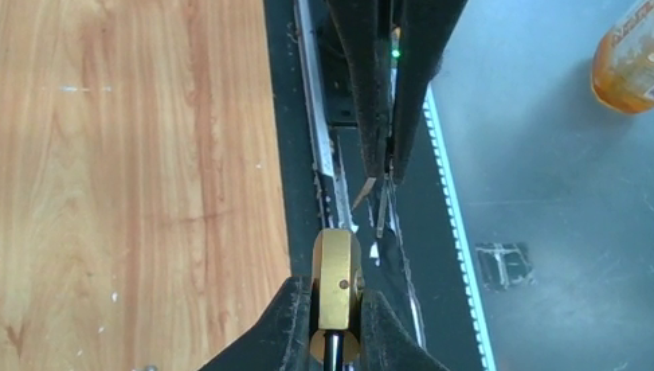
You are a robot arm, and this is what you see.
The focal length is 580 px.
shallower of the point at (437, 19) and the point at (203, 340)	the point at (437, 19)
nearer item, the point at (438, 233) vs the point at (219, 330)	the point at (219, 330)
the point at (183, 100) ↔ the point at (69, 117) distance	0.097m
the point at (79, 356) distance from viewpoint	0.409m
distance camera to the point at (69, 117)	0.495m
